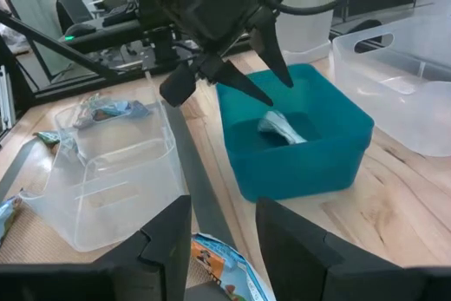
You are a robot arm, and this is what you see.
Robot, how far are your fingertips from the rectangular plastic container @ column 408, row 81?
Answer: 42.4 cm
Would you say the teal bin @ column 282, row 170 is left or right of the gripper?
Answer: right
Is the teal bin beyond where the jaws end up after a 20 cm advance along their pointing direction? (Y/N)
Answer: N
